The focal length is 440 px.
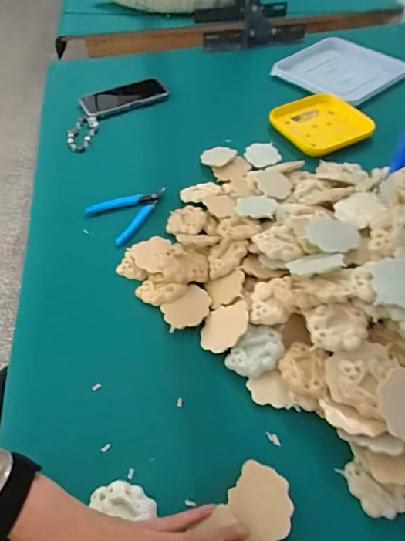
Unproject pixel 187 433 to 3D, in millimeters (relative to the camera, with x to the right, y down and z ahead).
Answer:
(-16, 167, 458)

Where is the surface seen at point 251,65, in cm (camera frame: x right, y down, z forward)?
(10.3, -43.7, 94.6)

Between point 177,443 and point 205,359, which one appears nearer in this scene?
point 177,443

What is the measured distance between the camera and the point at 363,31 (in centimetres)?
107.9

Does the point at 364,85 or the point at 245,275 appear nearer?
the point at 245,275

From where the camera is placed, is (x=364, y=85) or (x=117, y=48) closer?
(x=364, y=85)

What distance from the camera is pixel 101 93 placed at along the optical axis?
2.926 feet

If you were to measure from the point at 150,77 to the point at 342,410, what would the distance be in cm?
75.4

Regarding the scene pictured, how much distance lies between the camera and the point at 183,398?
48.1 centimetres

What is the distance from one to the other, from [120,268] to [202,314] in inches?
5.35

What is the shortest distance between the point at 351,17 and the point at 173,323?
1077 millimetres

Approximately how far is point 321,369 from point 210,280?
0.175 m

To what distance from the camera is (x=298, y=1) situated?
4.459 feet

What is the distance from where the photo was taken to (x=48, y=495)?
33.9 centimetres

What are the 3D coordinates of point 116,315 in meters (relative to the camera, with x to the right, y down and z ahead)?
(-0.108, 0.056, 0.555)

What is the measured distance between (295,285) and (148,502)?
0.863ft

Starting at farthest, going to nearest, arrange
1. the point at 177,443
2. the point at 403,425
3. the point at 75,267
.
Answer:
the point at 75,267 → the point at 177,443 → the point at 403,425

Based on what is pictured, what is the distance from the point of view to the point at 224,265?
0.560 metres

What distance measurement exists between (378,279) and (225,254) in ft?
0.644

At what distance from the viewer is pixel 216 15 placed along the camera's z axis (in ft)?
3.745

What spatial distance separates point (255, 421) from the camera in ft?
1.525

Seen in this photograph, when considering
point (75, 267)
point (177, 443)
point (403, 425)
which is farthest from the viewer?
point (75, 267)

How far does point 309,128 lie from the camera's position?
0.794m
